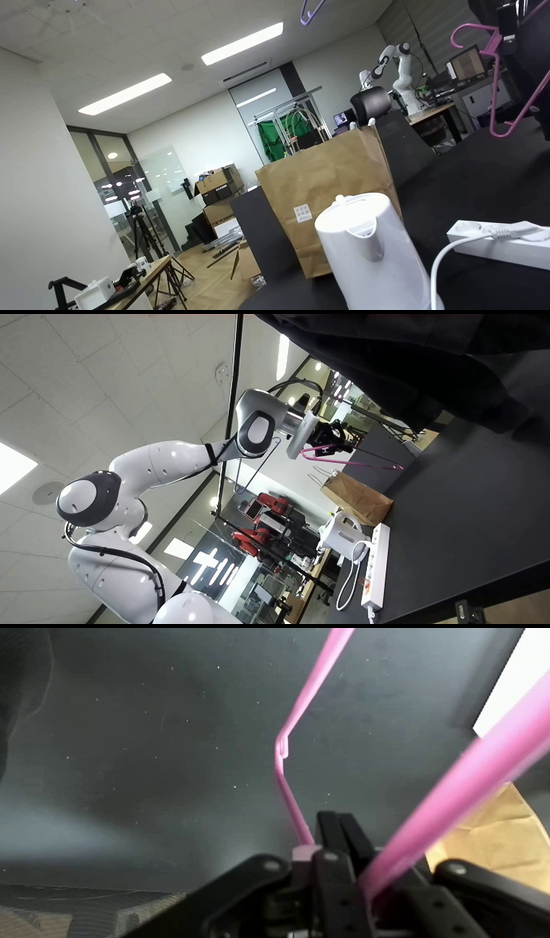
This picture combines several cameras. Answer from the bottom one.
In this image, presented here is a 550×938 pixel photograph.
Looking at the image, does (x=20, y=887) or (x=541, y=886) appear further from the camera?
(x=20, y=887)

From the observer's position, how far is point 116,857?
0.568 meters

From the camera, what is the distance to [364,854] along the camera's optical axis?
13.9cm

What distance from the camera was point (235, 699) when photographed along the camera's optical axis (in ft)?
1.459

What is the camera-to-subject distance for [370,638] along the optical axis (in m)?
0.419

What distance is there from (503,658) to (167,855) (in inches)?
18.54

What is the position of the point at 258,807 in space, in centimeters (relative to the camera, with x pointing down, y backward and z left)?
(3.2, -54.1, 2.1)

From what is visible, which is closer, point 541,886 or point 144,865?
point 541,886

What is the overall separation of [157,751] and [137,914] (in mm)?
405

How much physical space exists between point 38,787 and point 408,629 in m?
0.444

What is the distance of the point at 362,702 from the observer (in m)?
0.462

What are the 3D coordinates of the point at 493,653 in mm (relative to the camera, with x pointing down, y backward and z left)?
(-134, -442, -225)

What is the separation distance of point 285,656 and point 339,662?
0.057 m

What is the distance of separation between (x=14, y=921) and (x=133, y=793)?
0.389 m

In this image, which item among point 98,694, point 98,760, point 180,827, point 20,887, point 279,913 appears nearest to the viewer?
point 279,913

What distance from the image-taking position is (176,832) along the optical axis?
0.550m

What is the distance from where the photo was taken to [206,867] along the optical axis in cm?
60.0

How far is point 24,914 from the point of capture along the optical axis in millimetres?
692

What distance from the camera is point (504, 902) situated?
0.356 ft

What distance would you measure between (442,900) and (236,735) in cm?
38.9

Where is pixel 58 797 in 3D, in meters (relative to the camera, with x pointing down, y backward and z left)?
(0.018, -0.496, 0.264)

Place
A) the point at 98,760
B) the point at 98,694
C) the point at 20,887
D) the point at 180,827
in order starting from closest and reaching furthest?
the point at 98,694 < the point at 98,760 < the point at 180,827 < the point at 20,887
